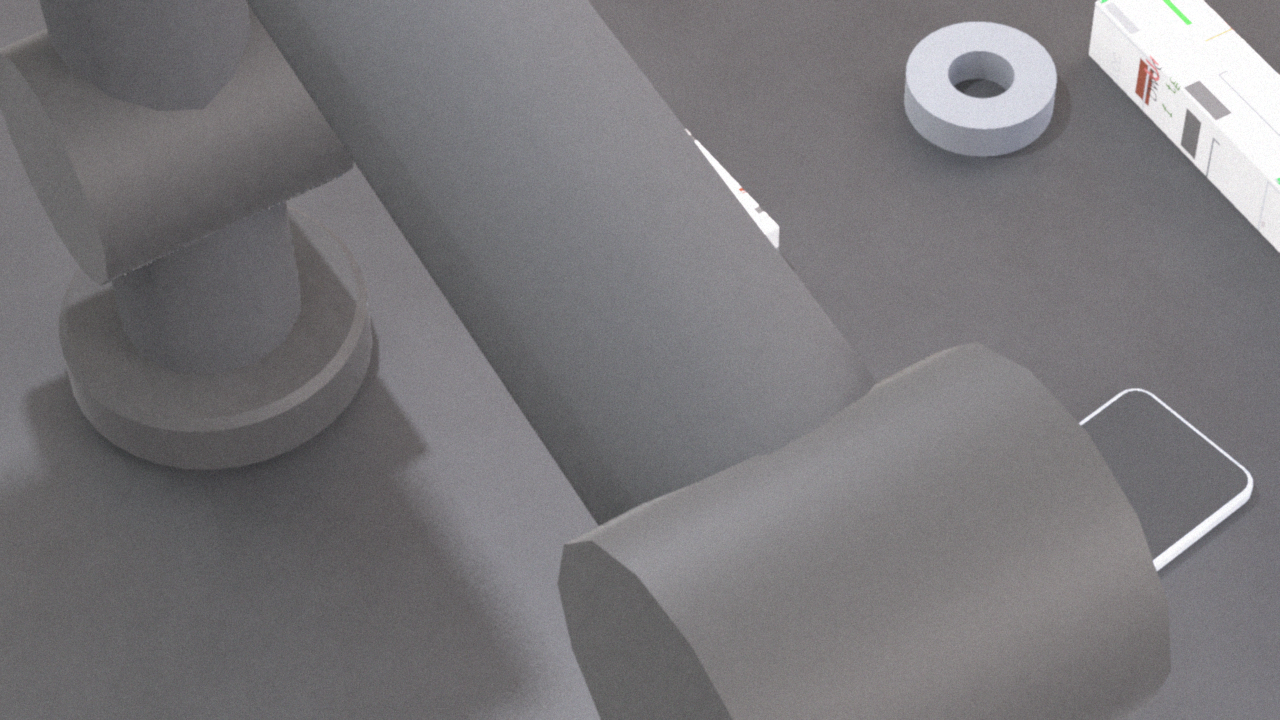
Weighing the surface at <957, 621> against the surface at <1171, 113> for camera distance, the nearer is the surface at <957, 621>.
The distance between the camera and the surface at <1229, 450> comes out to 1.31 meters.
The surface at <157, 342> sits 1.30 meters from the camera.
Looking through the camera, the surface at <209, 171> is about 1.20 meters away.
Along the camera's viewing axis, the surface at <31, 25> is 1.50 meters out.
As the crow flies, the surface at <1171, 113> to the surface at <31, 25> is 0.56 meters.
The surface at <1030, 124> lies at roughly 1.42 meters from the camera.
